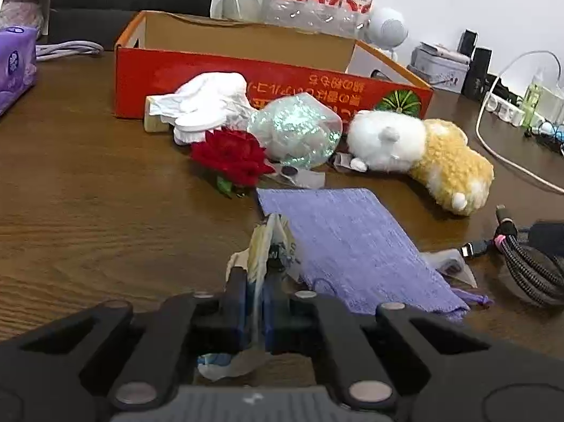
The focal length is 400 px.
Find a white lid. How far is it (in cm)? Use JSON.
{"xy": [204, 119], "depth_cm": 31.9}
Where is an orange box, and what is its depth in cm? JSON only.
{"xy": [338, 59], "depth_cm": 59.6}
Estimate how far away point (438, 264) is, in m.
0.243
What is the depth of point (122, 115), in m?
0.363
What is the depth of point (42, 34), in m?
0.572
